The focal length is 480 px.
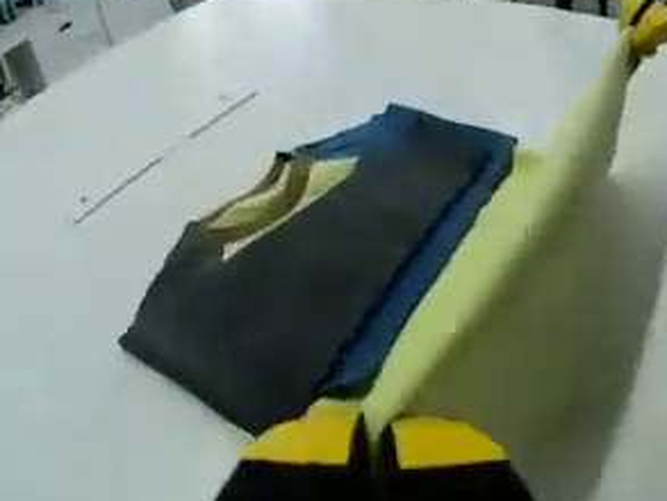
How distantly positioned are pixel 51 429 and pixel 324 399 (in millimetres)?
210

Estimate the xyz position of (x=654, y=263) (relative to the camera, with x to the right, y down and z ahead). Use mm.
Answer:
(233, 14, 294)

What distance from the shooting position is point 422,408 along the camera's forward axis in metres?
0.12

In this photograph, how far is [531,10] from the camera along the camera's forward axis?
2.268ft

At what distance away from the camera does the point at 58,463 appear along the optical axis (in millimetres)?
274

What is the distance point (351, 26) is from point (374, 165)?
1.405ft

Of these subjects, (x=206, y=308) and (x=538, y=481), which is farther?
(x=206, y=308)

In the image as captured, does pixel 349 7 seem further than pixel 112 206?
Yes

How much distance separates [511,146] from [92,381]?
1.325ft

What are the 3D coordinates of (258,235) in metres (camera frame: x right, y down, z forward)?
(-0.062, -0.012, 0.393)

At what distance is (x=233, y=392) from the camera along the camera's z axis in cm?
28.8

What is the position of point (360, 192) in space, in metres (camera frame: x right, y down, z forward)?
(0.023, -0.049, 0.405)

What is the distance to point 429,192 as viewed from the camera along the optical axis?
15.19 inches

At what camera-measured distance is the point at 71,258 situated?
43.3 cm

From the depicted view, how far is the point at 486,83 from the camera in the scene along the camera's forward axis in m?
0.52

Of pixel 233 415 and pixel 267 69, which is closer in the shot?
pixel 233 415

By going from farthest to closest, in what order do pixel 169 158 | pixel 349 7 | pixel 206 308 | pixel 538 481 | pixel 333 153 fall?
pixel 349 7 > pixel 169 158 > pixel 333 153 > pixel 206 308 > pixel 538 481

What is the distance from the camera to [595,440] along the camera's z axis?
22.4 cm

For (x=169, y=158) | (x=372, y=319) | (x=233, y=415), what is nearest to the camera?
(x=233, y=415)

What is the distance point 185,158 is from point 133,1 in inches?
85.47

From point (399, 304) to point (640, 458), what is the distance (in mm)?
185

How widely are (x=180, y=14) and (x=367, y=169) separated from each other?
3.009 ft

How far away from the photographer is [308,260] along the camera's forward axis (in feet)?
1.18
